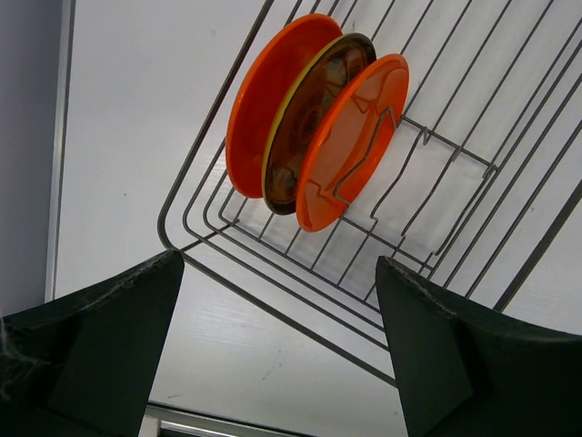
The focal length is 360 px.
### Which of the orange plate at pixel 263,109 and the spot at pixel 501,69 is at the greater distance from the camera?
The spot at pixel 501,69.

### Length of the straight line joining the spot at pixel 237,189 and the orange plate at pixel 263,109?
About 0.062 metres.

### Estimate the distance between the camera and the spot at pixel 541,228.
About 0.342 metres.

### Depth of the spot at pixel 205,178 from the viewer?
About 0.372 metres.

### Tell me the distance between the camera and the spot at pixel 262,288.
About 0.379 metres.

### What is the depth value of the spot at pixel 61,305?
About 0.089 metres.

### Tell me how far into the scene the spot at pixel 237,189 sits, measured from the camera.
About 0.271 metres.

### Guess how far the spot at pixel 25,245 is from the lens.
About 0.392 metres.

